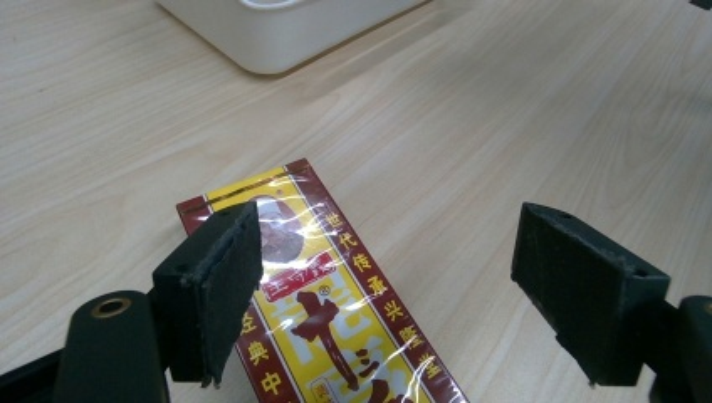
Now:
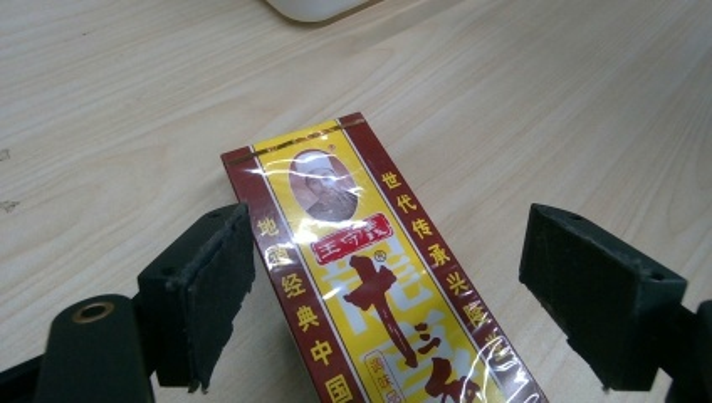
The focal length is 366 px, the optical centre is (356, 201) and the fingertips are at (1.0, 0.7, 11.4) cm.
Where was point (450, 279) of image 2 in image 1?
[388, 307]
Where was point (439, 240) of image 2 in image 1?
[377, 272]
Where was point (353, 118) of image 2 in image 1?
[299, 164]
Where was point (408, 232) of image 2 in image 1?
[350, 267]
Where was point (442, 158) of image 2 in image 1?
[384, 194]
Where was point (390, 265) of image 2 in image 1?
[333, 298]
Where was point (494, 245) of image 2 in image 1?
[432, 272]
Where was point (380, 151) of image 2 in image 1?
[324, 194]
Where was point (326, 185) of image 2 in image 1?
[274, 228]
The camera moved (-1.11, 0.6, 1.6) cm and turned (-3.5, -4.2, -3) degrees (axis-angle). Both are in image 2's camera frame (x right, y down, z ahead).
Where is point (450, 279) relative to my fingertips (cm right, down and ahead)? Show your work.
Same point in image 1: (388, 307)
Lens distortion: small
Corrected for the turn = (388, 307) rotated by (3.5, 4.2, 3) degrees = (410, 286)
Disparity in x = 410 − 450 = -40 px
Pixels from centre = 410 − 356 = 54 px
Depth = (focal length × move right − pixels from centre × move ahead) / disparity = (366 × (-1.11) − 54 × 1.6) / (-40) = (-406.26 − 86.4) / (-40) = -492.66 / (-40) = 12.3 cm
Right of the camera = (x − centre x) × depth / focal length = (450 − 356) × 12.3 / 366 = 3.2 cm
Down from the camera = (y − centre y) × depth / focal length = (279 − 201) × 12.3 / 366 = 2.6 cm
From the fingertips = (right, down, depth) − fingertips = (3.2, 2.6, 12.3) − (1.0, 0.7, 11.4) = (2.2, 1.9, 0.9) cm
Between the fingers? no
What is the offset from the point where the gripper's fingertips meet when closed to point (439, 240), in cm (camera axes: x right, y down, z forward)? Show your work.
Same point in image 1: (377, 272)
Lens distortion: small
Corrected for the turn = (377, 272) rotated by (3.5, 4.2, 3) degrees = (401, 251)
Disparity in x = 401 − 439 = -38 px
Pixels from centre = 401 − 356 = 45 px
Depth = (focal length × move right − pixels from centre × move ahead) / disparity = (366 × (-1.11) − 45 × 1.6) / (-38) = (-406.26 − 72) / (-38) = -478.26 / (-38) = 12.6 cm
Right of the camera = (x − centre x) × depth / focal length = (439 − 356) × 12.6 / 366 = 2.9 cm
Down from the camera = (y − centre y) × depth / focal length = (240 − 201) × 12.6 / 366 = 1.3 cm
From the fingertips = (right, down, depth) − fingertips = (2.9, 1.3, 12.6) − (1.0, 0.7, 11.4) = (1.9, 0.6, 1.2) cm
Between the fingers? maybe
